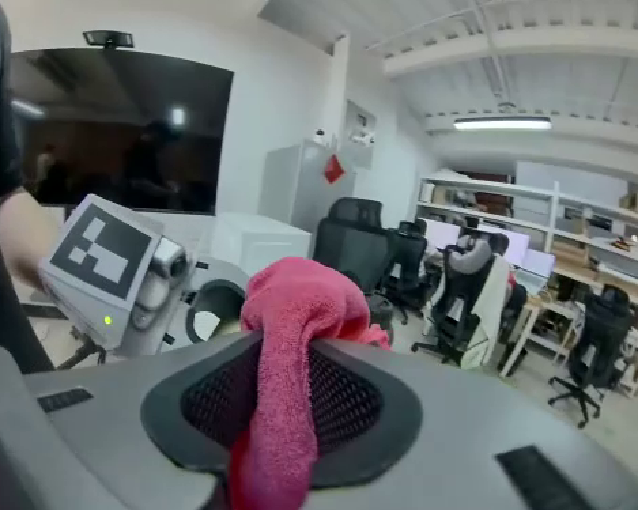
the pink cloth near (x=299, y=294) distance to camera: 10 centimetres
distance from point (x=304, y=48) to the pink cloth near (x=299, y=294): 233 centimetres
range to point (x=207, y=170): 80 centimetres
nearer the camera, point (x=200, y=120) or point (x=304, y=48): point (x=200, y=120)
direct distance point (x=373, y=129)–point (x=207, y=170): 180 centimetres
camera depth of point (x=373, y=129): 190 centimetres
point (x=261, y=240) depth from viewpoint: 70 centimetres
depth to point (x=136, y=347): 10 centimetres
